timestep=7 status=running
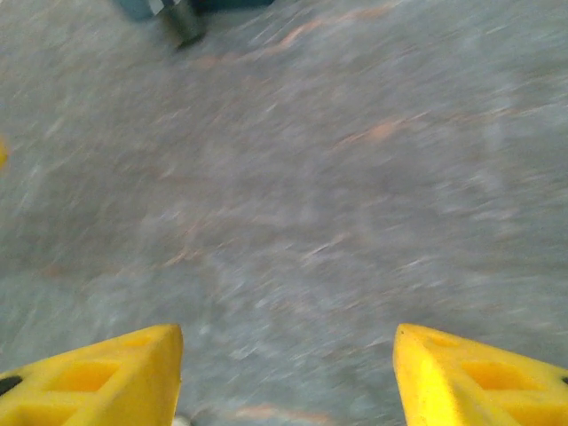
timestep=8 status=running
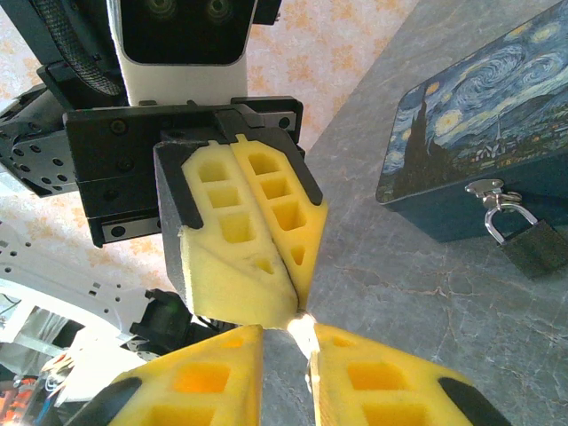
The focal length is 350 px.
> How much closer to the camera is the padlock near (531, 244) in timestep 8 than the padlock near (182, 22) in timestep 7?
0.072 m
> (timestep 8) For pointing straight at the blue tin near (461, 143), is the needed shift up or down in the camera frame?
up
